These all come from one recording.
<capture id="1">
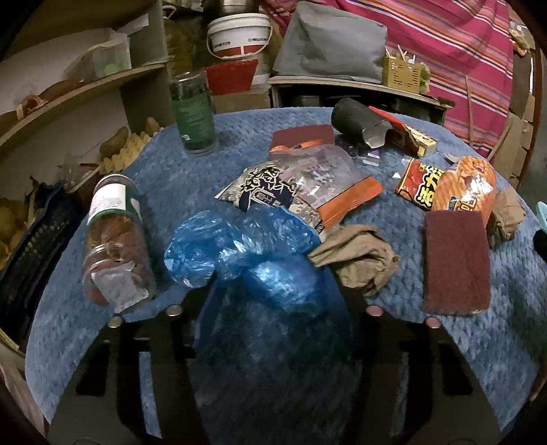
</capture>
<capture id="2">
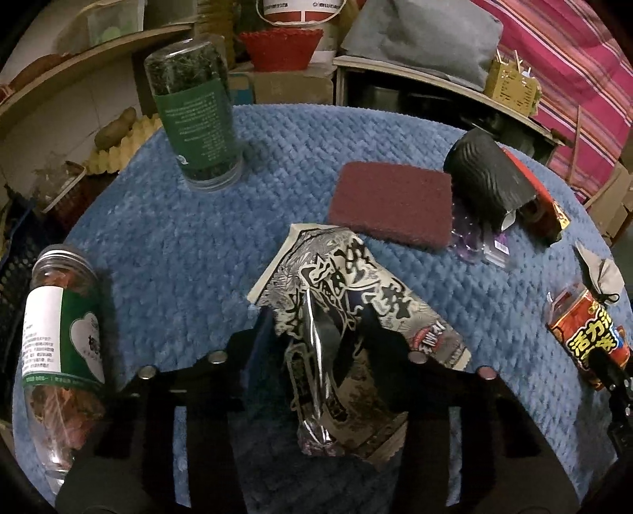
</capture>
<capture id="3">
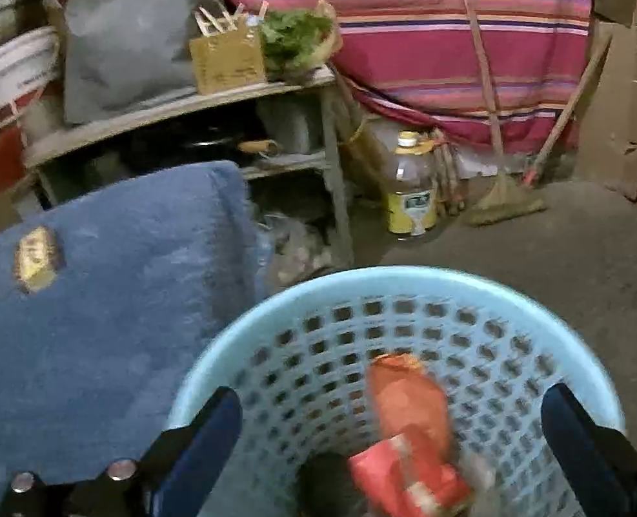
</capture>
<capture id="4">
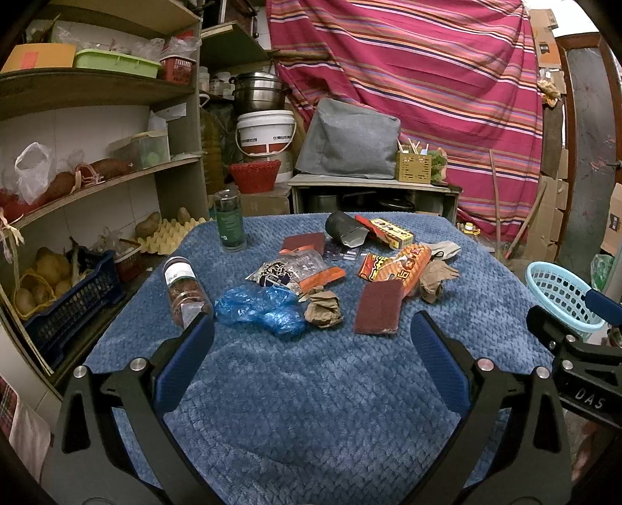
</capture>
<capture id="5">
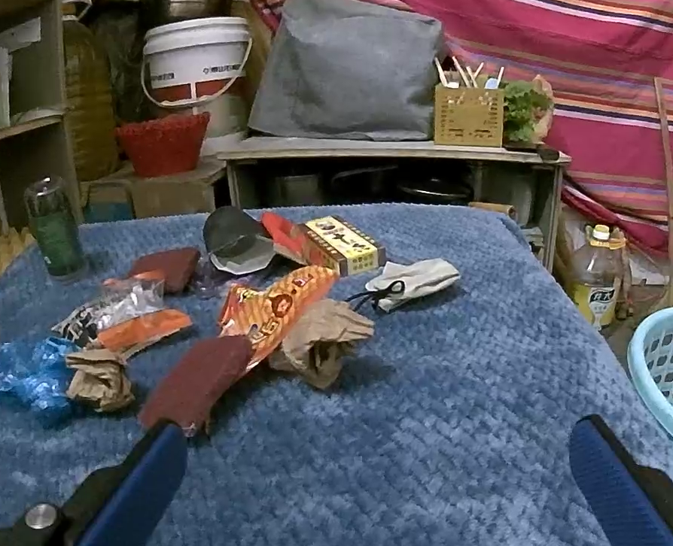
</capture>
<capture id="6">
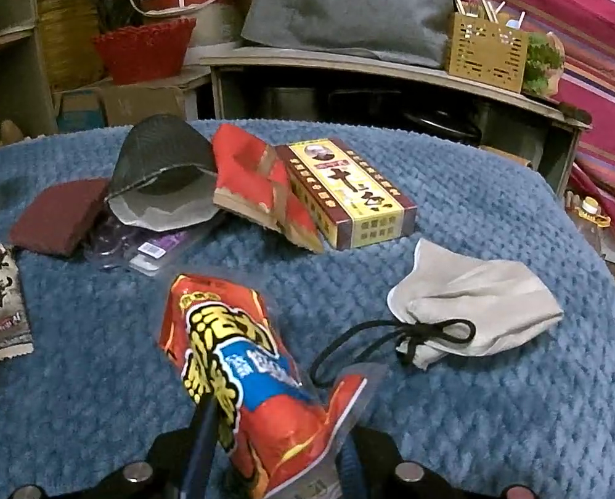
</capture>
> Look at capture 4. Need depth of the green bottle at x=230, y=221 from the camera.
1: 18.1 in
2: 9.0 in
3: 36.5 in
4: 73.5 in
1
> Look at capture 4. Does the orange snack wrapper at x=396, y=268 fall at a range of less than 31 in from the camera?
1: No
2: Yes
2
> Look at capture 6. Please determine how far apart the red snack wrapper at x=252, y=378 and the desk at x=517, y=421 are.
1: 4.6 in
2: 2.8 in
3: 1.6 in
1
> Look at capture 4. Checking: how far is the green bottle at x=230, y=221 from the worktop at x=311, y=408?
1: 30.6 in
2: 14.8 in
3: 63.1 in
2
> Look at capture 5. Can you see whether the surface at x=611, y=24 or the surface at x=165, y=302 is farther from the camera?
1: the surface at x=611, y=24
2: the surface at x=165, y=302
1
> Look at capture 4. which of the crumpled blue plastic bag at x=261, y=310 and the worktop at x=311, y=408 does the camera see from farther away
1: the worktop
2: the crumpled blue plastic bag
2
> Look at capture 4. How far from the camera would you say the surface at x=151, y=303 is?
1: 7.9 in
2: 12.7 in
2
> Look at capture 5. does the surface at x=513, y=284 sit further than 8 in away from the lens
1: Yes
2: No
1
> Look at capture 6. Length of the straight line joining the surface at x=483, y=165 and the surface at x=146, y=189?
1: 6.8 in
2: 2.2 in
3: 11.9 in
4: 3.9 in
3
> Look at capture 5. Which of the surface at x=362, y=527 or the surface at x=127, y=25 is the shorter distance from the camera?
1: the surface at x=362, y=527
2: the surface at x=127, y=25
1
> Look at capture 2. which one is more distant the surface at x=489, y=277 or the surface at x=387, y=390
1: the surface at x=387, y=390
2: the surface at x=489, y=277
2
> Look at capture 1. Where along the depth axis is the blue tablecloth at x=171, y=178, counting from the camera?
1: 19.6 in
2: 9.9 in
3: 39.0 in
2
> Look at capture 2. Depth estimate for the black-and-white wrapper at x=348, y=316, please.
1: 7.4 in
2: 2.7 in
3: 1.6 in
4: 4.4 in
4
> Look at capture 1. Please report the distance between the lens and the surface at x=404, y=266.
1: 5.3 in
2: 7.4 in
1
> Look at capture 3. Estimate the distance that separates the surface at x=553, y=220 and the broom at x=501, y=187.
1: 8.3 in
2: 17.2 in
1
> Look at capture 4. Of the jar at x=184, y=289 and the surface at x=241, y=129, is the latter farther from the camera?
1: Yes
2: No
1
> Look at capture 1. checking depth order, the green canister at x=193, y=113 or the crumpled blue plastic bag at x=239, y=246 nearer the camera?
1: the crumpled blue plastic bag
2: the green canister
1
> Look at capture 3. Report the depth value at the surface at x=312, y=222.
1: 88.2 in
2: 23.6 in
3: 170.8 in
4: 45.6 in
4
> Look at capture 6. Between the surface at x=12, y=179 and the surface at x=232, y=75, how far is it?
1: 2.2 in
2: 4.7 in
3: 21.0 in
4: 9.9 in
3
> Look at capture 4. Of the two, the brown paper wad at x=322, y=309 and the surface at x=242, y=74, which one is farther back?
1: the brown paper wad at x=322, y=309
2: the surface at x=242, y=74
2
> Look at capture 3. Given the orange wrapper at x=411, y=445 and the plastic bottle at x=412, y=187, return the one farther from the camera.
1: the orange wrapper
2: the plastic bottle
2
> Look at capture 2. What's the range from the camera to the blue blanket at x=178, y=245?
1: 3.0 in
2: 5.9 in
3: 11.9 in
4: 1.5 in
2
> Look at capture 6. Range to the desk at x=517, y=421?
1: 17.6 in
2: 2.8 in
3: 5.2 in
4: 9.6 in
3
